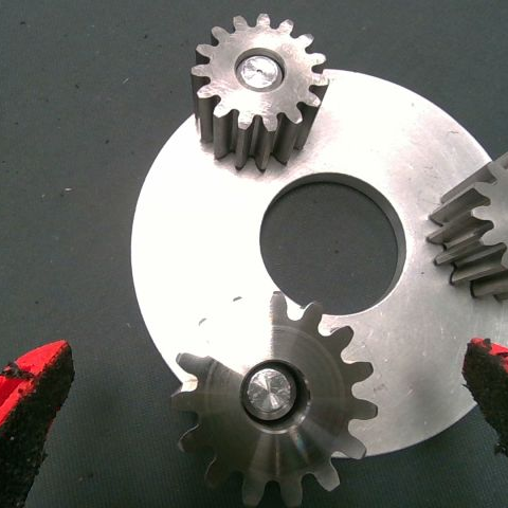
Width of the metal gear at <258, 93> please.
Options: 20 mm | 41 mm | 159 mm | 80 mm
41 mm
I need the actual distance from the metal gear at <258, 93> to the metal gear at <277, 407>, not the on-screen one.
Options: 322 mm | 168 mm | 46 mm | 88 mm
88 mm
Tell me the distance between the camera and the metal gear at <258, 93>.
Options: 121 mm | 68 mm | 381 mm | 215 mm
121 mm
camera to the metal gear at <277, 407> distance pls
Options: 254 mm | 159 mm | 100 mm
100 mm
